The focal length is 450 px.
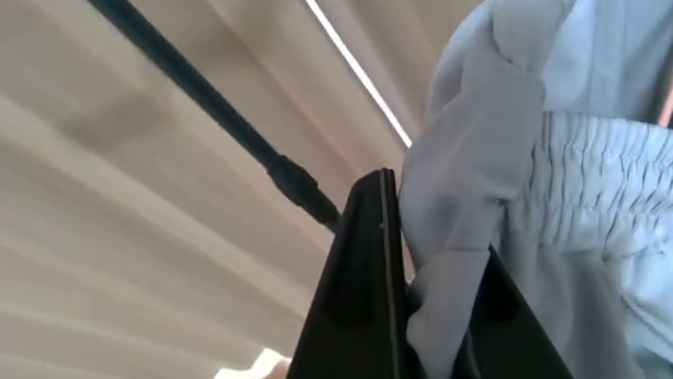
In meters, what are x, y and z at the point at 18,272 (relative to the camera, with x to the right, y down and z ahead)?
(-0.535, 0.142, 0.786)

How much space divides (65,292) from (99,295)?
0.05 m

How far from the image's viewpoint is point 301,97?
0.67 m

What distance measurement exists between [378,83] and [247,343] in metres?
0.76

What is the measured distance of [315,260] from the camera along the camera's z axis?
94.1cm

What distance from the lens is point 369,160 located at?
0.78m

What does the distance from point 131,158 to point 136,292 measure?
0.34 meters

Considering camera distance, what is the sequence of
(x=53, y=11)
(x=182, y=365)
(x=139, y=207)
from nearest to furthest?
(x=53, y=11)
(x=139, y=207)
(x=182, y=365)

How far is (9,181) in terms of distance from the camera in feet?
2.15

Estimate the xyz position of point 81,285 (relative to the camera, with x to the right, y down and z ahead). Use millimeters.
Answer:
(-465, 176, 843)

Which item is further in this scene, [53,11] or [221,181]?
[221,181]

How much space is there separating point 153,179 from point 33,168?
151 mm

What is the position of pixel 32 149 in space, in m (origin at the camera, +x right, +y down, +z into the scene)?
(-0.403, -0.053, 0.624)

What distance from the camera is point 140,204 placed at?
73.2 centimetres

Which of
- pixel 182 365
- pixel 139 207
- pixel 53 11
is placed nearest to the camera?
pixel 53 11

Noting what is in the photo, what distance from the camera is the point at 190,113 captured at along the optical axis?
0.66m

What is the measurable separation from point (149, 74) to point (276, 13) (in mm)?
185

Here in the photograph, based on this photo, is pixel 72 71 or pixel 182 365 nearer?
pixel 72 71

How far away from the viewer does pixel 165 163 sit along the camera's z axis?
693mm

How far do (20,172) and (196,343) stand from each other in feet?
1.91

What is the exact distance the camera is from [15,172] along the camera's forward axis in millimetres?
644

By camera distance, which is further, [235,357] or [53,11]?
[235,357]

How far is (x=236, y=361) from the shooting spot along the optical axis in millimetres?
1177
